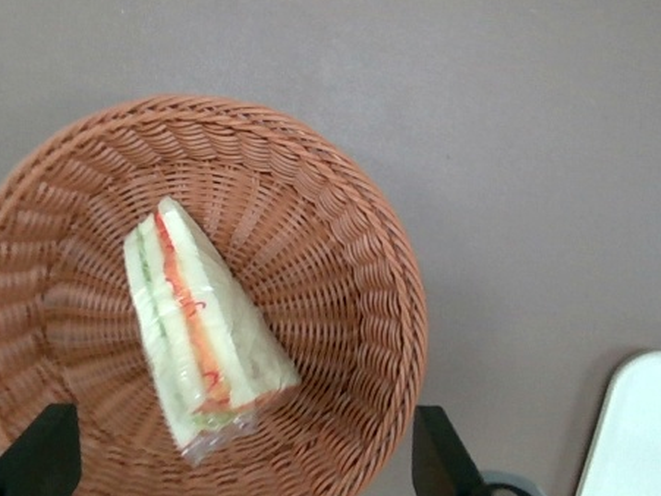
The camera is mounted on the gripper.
**Is the sandwich near <201, 325> in front of point <613, 15>, as seen from the camera?**
Yes

**please estimate depth for the wicker basket near <40, 241>
[centimeters] Use a full sentence.**
The wicker basket near <40, 241> lies at roughly 36.3cm from the camera.

**Determine whether point <501, 43> is positioned farther from the camera than point <255, 388>.**
Yes

**What's the camera's distance to point <613, 0>? [centimeters] Use a full sentence.**
The depth of point <613, 0> is 38.9cm.

**Please tell me the depth of point <462, 338> as seen from the camera. [centimeters] Use a full sentence.**
In camera coordinates, point <462, 338> has a depth of 41.3cm.

